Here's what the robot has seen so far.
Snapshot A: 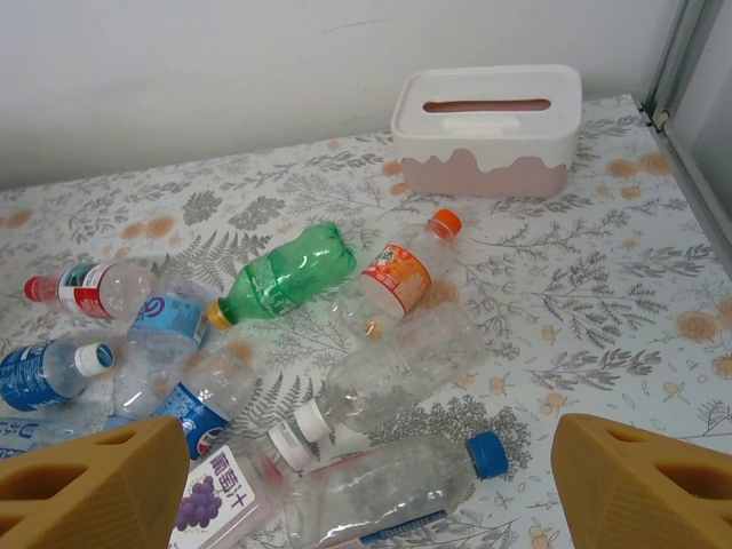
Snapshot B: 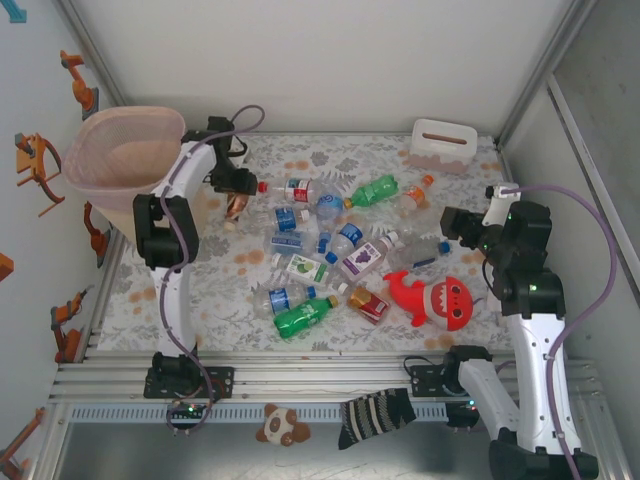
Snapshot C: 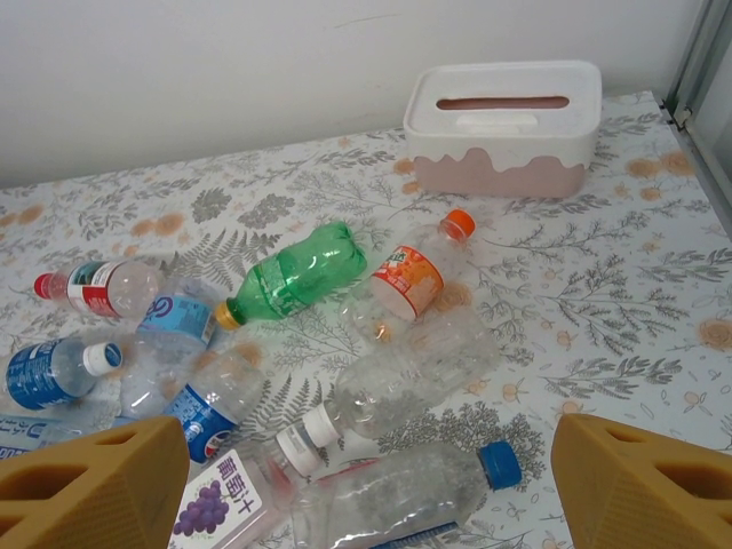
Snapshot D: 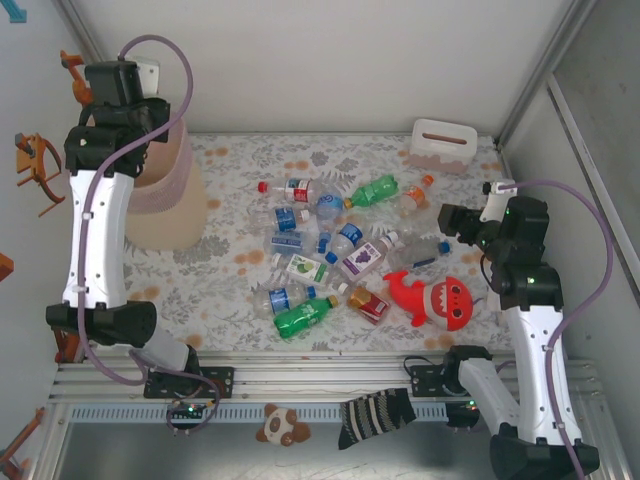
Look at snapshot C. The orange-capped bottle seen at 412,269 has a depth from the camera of 397 mm.
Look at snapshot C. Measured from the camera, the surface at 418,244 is 428 mm away.
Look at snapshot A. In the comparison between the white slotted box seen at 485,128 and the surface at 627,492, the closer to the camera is the surface at 627,492.
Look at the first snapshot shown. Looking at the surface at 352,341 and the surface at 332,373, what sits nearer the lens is the surface at 332,373.
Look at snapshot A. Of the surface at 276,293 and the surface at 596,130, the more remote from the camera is the surface at 596,130.
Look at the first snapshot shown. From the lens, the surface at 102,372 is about 478 mm away.
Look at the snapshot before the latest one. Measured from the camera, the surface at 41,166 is 758 mm away.
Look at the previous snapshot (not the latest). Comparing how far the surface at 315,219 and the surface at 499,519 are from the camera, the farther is the surface at 315,219.
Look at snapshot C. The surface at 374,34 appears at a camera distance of 560 mm.
